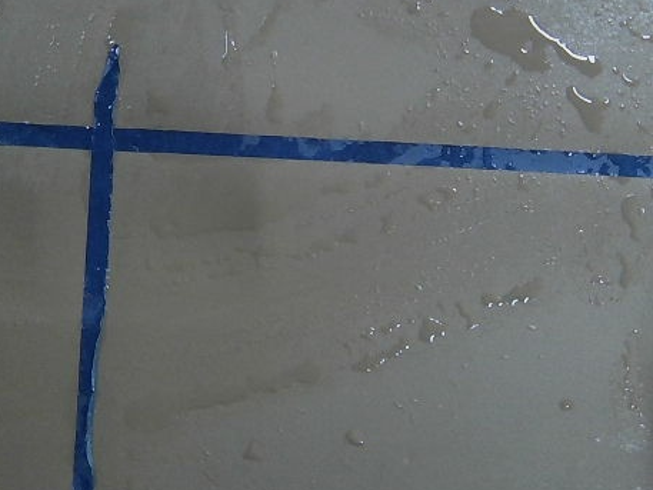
From the lens, the surface at (x=219, y=13) is about 29.2 centimeters away.
Measured from the camera, the surface at (x=275, y=415) is 29.3 centimeters away.
By my estimate, the surface at (x=296, y=355) is 29.3 centimeters from the camera.
The distance between the lens and the surface at (x=85, y=353) is 29.1 centimeters.
The surface at (x=139, y=205) appears at a camera distance of 29.1 centimeters.
From the viewpoint of this photo, the surface at (x=16, y=139) is 28.9 centimeters away.
The camera depth at the surface at (x=267, y=449) is 29.3 centimeters.
As the crow flies, the surface at (x=85, y=353) to the surface at (x=219, y=13) is 16.0 centimeters.
